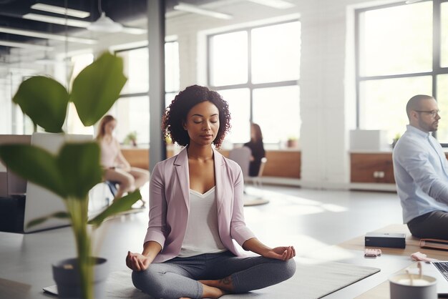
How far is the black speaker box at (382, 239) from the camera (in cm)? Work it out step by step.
Opposite edges: (364, 239), (405, 241)
Actual span: about 29.7 cm
Apparent span = sqrt((405 - 364)^2 + (241 - 239)^2) = 41 px
Focal length: about 510 px
Distance from the camera = focal length * actual span / apparent span = 510 * 29.7 / 41 = 369.4 cm
